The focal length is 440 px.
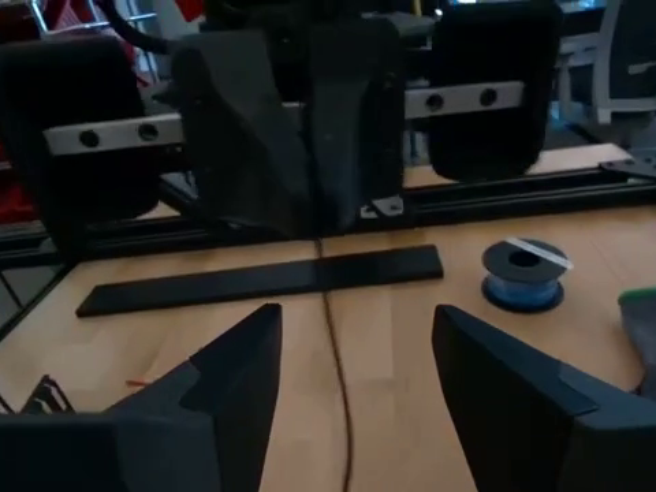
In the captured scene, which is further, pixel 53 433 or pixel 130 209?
pixel 130 209

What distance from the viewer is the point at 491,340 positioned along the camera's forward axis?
83 mm

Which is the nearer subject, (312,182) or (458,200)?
(312,182)

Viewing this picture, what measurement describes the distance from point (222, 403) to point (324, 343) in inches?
13.14

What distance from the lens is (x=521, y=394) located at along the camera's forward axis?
0.225 feet

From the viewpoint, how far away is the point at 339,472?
285mm

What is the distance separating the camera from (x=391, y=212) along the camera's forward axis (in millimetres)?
523

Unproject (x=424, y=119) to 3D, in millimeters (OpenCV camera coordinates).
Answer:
(38, -51, 179)

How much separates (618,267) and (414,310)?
19.3 centimetres

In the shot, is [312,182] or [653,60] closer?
[312,182]

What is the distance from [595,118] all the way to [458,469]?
208.7 cm

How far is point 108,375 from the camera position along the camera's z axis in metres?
0.396

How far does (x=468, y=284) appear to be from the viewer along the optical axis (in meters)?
0.428

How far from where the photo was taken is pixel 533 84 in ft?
0.536

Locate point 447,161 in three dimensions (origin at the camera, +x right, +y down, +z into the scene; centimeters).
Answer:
(4.8, -3.4, 18.0)

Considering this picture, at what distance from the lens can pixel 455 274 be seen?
17.46 inches

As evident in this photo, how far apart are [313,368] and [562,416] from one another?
12.59 inches

